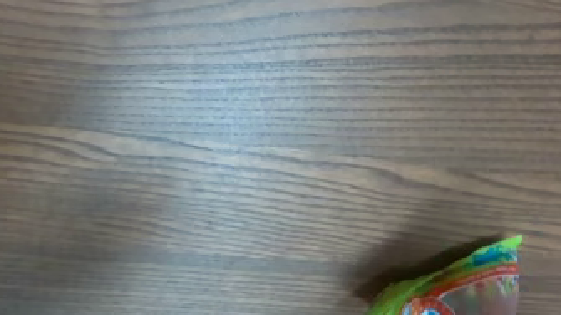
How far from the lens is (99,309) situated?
0.331m

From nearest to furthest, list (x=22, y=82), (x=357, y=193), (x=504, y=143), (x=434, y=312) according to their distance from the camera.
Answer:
(x=22, y=82), (x=434, y=312), (x=357, y=193), (x=504, y=143)

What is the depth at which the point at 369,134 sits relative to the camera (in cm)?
37.9

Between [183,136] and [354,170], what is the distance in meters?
0.119

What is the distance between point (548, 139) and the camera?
0.422 meters

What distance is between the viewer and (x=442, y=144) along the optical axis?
1.301 ft

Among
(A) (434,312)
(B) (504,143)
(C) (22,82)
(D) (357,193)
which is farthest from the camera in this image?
(B) (504,143)

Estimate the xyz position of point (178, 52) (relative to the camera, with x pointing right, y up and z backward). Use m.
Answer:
(-0.065, 0.066, -0.338)

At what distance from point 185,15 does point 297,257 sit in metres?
0.174

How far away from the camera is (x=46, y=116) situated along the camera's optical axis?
31.6 centimetres

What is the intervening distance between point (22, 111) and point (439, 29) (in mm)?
282

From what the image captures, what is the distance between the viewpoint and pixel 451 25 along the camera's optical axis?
1.292ft

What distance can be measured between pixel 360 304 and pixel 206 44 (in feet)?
0.674

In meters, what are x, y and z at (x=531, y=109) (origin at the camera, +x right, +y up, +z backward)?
(0.181, 0.035, -0.416)

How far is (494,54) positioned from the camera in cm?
40.5

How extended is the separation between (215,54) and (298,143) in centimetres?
8.0

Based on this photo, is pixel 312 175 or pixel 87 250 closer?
pixel 87 250

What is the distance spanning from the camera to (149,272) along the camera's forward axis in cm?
33.9

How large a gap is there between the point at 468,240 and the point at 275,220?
0.146m

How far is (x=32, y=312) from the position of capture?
31.9cm

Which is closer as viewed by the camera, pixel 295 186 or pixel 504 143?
pixel 295 186

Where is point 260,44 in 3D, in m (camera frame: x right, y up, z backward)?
(-0.014, 0.073, -0.354)

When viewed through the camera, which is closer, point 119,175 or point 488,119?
point 119,175
